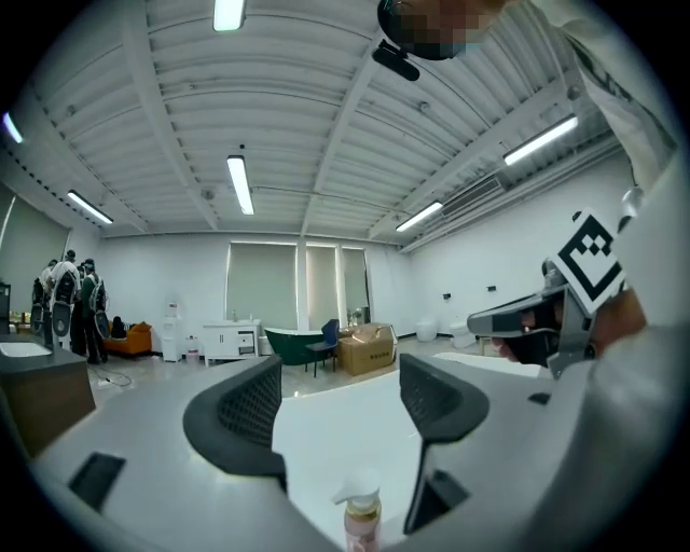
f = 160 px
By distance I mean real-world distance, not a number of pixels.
The segment joining the spot at pixel (x=260, y=165) and the spot at pixel (x=419, y=311) has a length of 5.27 m.
The photo places the spot at pixel (x=304, y=350) at a depth of 2.84 m.
Between the spot at pixel (x=320, y=149) and the spot at pixel (x=451, y=179), the one closer to the camera is the spot at pixel (x=320, y=149).
The distance from the camera to the spot at pixel (x=418, y=300) comes out to 4.84 m.
From the camera's viewpoint, the closer of the spot at pixel (x=268, y=218) and the spot at pixel (x=419, y=311) is the spot at pixel (x=268, y=218).
The z-distance from the camera to the spot at pixel (x=260, y=165) is 1.91 m.
